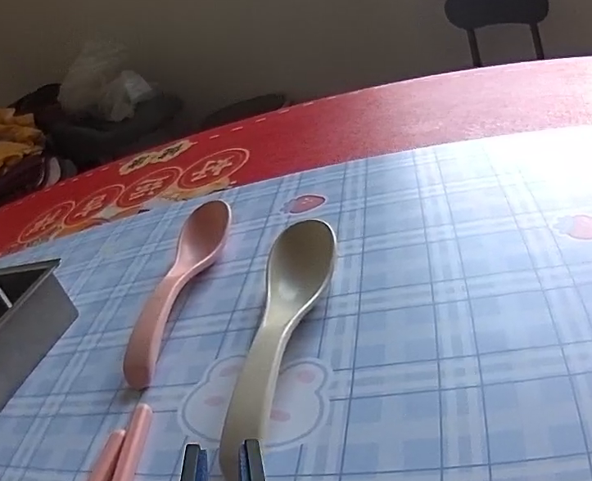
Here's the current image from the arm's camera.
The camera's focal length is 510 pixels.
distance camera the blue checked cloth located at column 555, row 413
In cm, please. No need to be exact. 15 cm
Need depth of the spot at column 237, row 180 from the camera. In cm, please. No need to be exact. 42 cm
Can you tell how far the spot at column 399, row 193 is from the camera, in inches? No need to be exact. 12 in
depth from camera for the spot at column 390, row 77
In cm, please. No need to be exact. 121 cm
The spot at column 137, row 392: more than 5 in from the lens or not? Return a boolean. true
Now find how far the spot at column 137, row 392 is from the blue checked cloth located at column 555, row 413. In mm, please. 184 mm
